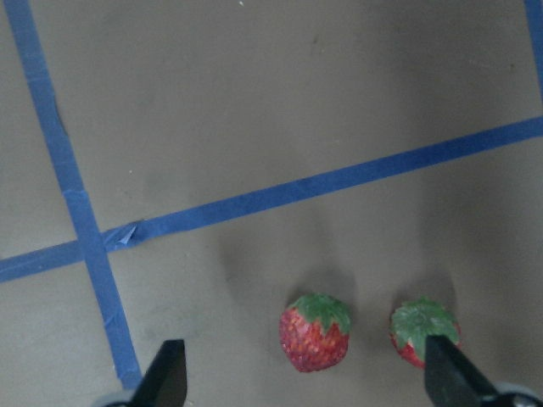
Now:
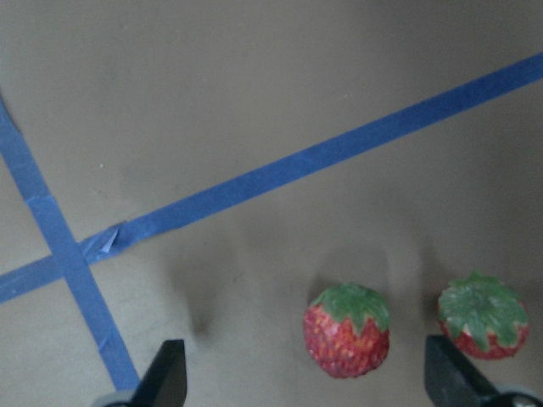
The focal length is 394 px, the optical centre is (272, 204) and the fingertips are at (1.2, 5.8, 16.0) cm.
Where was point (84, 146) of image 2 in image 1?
[118, 153]
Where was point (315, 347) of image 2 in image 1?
[288, 342]
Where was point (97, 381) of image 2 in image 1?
[99, 351]
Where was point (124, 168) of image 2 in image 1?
[149, 175]
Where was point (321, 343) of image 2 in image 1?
[293, 339]
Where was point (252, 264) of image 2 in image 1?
[243, 269]
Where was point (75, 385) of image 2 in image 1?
[79, 353]
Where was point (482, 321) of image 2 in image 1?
[423, 336]
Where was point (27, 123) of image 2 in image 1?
[74, 128]
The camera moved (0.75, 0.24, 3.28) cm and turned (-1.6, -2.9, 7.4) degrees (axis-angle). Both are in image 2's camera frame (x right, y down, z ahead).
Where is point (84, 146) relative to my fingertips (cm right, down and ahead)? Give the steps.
In image 1: (118, 153)
Lens distortion: small
Without the rotation = (118, 153) rotated by (1.6, 2.9, -7.4) degrees = (134, 162)
Disparity in x = 134 - 84 = 50 px
Pixels from centre = 134 - 272 = -138 px
Depth = (focal length · move right - pixels from centre · move ahead) / disparity = (394 · 0.75 - (-138) · 3.28) / 50 = (295.5 - (-452.64)) / 50 = 748.14 / 50 = 15.0 cm
Right of the camera = (x - centre x) · depth / focal length = (84 - 272) · 15.0 / 394 = -7.2 cm
Down from the camera = (y - centre y) · depth / focal length = (146 - 204) · 15.0 / 394 = -2.2 cm
From the fingertips = (right, down, depth) - fingertips = (-7.2, -2.2, 15.0) - (1.2, 5.8, 16.0) = (-8.4, -8.0, -1.0) cm
Between the fingers? no
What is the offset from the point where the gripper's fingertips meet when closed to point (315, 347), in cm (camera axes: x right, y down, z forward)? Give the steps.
In image 1: (288, 342)
Lens distortion: small
Without the rotation = (288, 342) rotated by (1.6, 2.9, -7.4) degrees = (325, 326)
Disparity in y = 326 - 347 = -21 px
Pixels from centre = 326 - 204 = 122 px
Depth = (focal length · move down - pixels from centre · move ahead) / disparity = (394 · 0.24 - 122 · 3.28) / (-21) = (94.56 - 400.16) / (-21) = -305.6 / (-21) = 14.6 cm
Right of the camera = (x - centre x) · depth / focal length = (315 - 272) · 14.6 / 394 = 1.6 cm
Down from the camera = (y - centre y) · depth / focal length = (347 - 204) · 14.6 / 394 = 5.3 cm
From the fingertips = (right, down, depth) - fingertips = (1.6, 5.3, 14.6) - (1.2, 5.8, 16.0) = (0.4, -0.5, -1.4) cm
Between the fingers? yes
